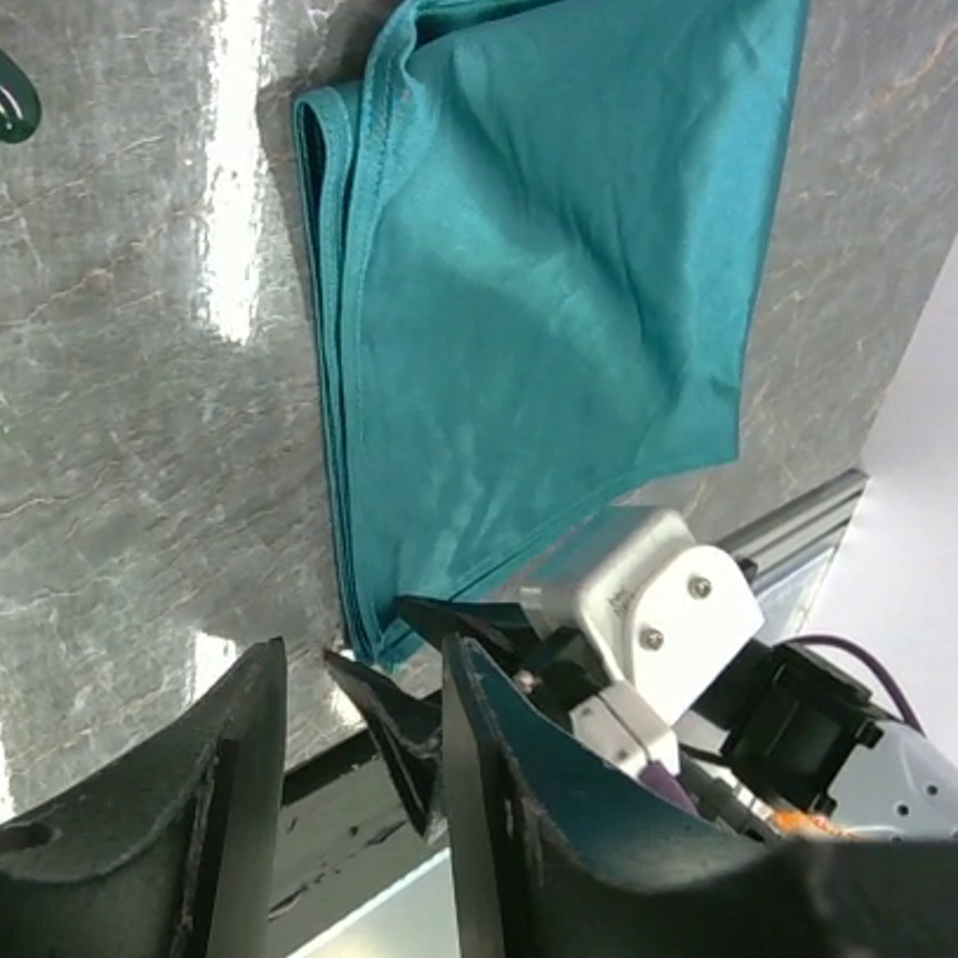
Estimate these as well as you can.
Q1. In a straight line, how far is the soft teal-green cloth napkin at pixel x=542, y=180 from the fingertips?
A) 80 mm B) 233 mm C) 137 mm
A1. B) 233 mm

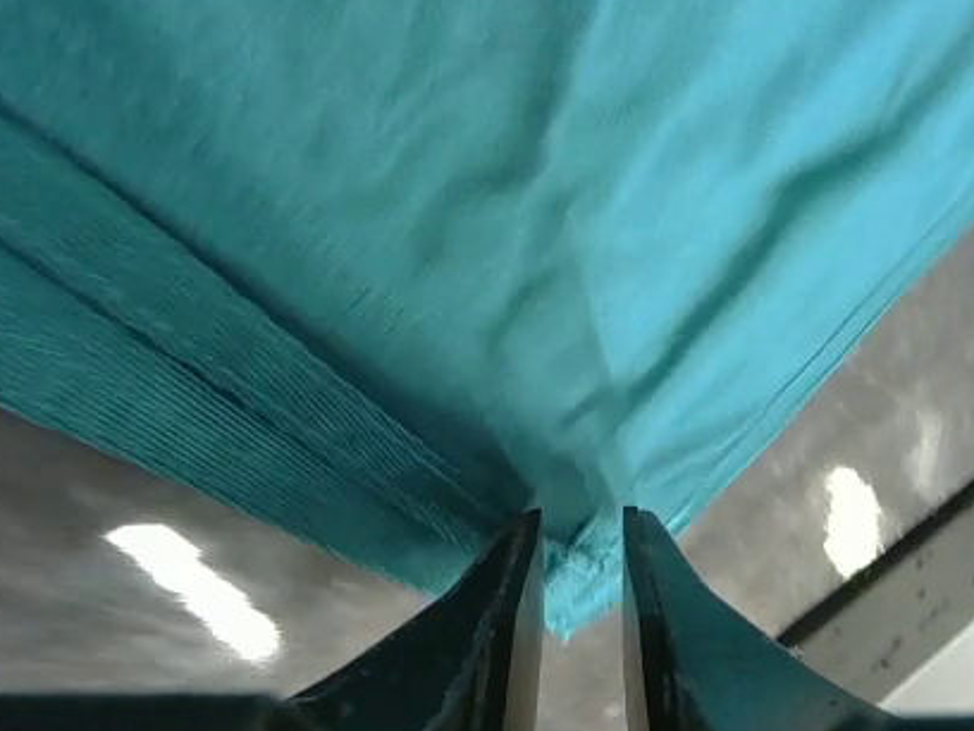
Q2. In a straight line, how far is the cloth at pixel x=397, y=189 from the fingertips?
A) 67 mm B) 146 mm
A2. A) 67 mm

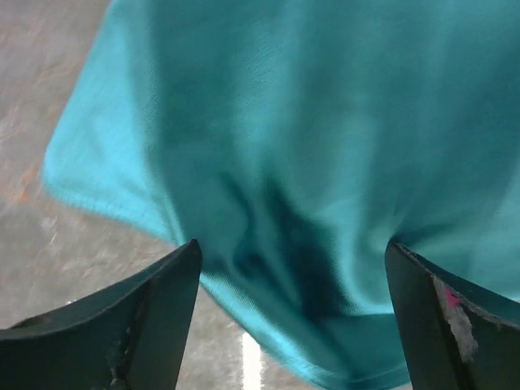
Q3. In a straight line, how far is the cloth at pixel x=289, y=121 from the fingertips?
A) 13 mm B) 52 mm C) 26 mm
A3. B) 52 mm

